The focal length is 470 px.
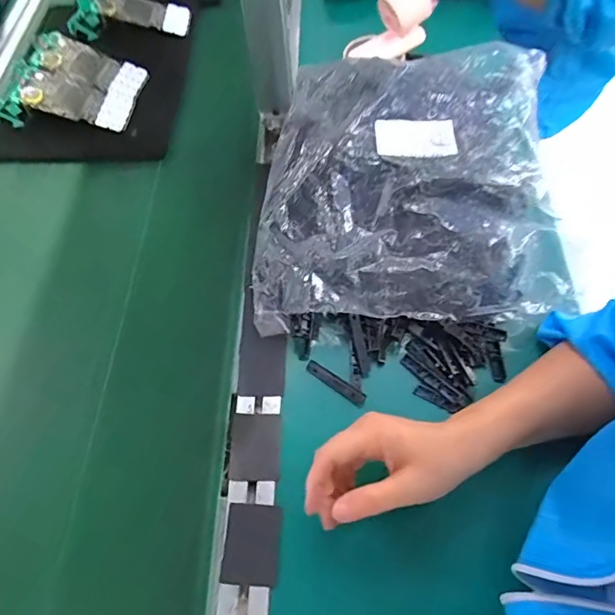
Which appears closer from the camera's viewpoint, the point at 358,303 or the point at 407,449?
the point at 407,449

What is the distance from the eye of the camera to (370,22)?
766mm

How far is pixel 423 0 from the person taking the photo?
603mm

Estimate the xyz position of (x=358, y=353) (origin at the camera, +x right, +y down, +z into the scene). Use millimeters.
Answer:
(50, 45, 452)

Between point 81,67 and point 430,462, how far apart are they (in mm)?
672

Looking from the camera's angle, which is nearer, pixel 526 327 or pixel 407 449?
pixel 407 449

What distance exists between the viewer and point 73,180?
616 mm

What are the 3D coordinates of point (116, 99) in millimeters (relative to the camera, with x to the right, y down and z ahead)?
(-261, -285, 644)

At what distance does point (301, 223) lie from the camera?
48.7cm

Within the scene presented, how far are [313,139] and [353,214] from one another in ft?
0.347

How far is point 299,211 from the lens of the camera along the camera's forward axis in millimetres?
491

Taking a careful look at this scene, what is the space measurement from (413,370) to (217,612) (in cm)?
25.8

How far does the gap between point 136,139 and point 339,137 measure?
291 mm

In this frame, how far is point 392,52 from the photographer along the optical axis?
26.55 inches

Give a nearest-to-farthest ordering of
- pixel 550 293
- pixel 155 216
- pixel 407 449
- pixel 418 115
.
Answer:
pixel 407 449, pixel 550 293, pixel 418 115, pixel 155 216

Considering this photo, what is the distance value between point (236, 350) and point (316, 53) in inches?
30.05

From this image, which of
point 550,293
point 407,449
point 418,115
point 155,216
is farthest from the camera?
point 155,216

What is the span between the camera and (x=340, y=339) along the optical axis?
465mm

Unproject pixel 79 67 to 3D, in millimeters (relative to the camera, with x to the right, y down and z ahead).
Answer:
(-313, -329, 645)

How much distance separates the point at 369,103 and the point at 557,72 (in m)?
0.420

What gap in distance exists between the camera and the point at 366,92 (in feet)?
1.687

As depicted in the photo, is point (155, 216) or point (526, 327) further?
point (155, 216)

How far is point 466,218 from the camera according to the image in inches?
17.87
